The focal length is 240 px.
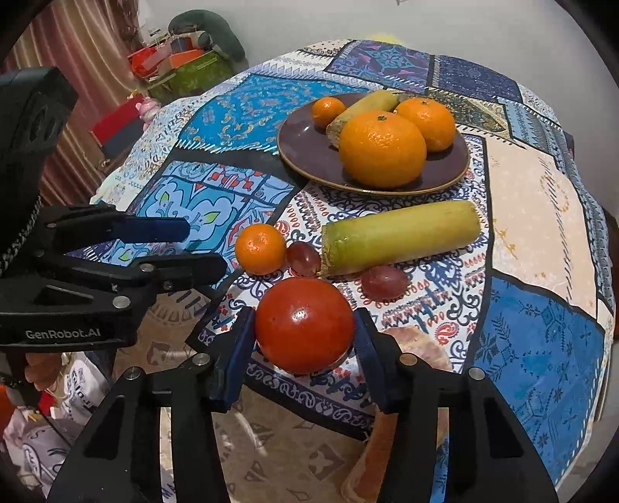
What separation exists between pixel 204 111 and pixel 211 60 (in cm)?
133.5

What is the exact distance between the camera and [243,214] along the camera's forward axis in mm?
191

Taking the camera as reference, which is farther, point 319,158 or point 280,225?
point 319,158

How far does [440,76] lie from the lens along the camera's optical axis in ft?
1.100

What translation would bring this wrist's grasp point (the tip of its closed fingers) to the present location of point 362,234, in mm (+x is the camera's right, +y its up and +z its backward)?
(34, 49, -5)

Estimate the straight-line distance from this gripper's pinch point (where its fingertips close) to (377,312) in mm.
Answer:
44

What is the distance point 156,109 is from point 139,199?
74.5 cm

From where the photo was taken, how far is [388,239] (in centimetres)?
13.3

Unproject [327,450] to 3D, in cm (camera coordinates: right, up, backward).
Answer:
(1.4, -10.5, -9.8)

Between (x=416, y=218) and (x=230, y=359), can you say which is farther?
(x=416, y=218)

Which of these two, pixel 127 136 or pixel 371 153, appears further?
pixel 127 136

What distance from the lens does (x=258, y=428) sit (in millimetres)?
109

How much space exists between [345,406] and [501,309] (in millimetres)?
127

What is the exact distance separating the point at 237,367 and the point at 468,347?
0.450 feet

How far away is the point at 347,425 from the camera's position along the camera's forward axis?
4.11 inches

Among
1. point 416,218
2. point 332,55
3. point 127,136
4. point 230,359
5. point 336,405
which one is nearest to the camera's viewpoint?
point 230,359

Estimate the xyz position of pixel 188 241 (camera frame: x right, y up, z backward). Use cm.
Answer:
(-9.8, 1.3, -19.0)

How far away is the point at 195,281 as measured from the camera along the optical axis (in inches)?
4.64

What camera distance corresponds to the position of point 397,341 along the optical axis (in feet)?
0.379

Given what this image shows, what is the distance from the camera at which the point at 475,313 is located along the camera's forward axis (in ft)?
0.413

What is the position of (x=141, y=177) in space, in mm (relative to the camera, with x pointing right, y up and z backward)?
(-241, 119, -286)

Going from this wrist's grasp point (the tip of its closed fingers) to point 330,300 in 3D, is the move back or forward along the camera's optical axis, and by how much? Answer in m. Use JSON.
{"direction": "back", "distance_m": 0.024}

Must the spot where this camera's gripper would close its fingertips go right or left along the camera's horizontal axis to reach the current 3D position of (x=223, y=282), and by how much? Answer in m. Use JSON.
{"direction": "left", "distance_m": 0.056}

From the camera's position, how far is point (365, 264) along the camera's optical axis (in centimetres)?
13.7

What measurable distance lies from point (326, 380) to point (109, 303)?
11.0cm

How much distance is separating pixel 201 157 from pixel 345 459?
32.0cm

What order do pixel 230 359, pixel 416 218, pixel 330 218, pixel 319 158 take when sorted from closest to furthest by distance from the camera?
pixel 230 359, pixel 416 218, pixel 330 218, pixel 319 158
